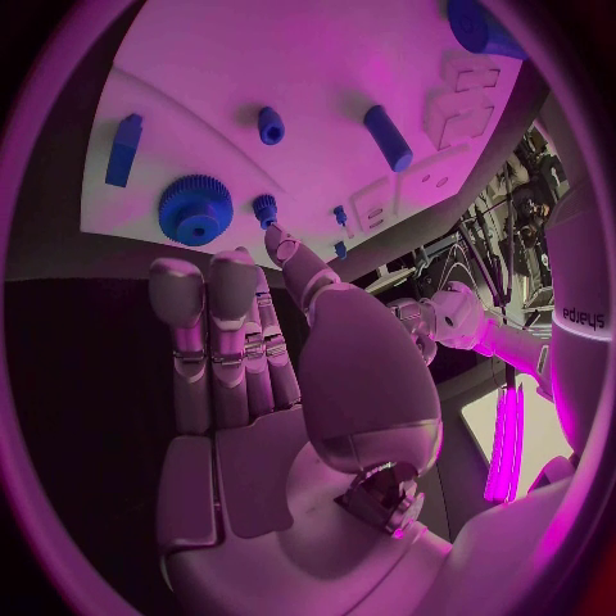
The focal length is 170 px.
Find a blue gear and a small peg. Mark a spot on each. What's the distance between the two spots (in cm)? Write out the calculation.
Blue gear: at (195, 209), depth ≈ 9.8 cm
Small peg: at (266, 209), depth ≈ 14.2 cm
Offset in the image plane ≈ 4.4 cm
Depth offset = 14.2 - 9.8 = 4.4 cm
Total distance = √(offset in the image plane² + depth offset²) = √(4.4² + 4.4²) = 6.2 cm
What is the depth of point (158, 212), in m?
0.100
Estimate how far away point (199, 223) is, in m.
0.105
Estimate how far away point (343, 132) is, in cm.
9.4
